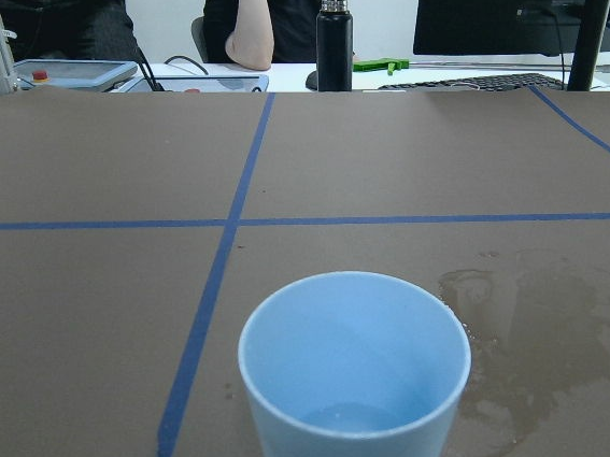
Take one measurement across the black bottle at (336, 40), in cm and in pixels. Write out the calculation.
True size ≈ 6.8 cm
Edges: (316, 40), (352, 40)
Size in pixels = 352 - 316 = 36 px
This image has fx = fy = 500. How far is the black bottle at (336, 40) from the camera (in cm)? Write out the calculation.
Depth = focal length × true size / size in pixels = 500 × 6.8 / 36 = 94.4 cm
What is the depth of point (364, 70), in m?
1.315
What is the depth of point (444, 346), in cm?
17.9
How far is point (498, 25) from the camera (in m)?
0.842
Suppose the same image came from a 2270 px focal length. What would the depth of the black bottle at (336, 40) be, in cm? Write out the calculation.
Depth = focal length × true size / size in pixels = 2270 × 6.8 / 36 = 428.8 cm
